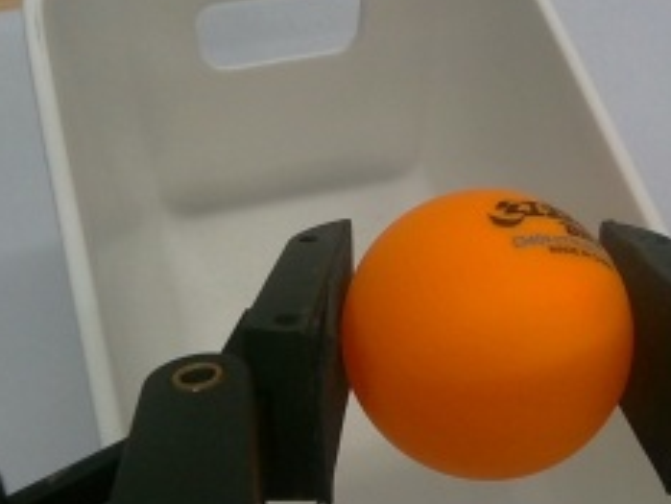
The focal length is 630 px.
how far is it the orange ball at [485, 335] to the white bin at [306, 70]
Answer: It's about 4.7 inches.
